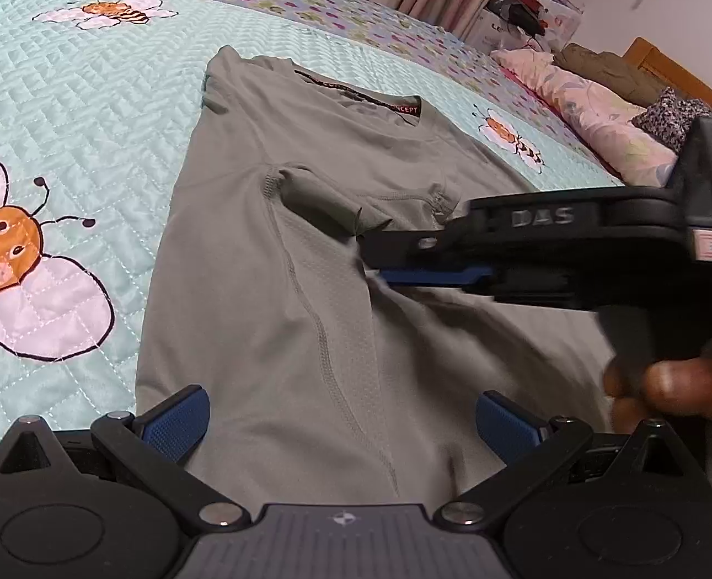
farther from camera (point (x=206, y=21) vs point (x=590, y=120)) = Point (x=590, y=120).
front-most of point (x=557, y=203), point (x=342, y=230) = Point (x=557, y=203).
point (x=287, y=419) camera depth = 14.3 cm.
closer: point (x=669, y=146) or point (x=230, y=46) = Point (x=230, y=46).
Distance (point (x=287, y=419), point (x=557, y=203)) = 12.3 cm.
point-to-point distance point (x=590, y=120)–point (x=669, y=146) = 24.7 cm.
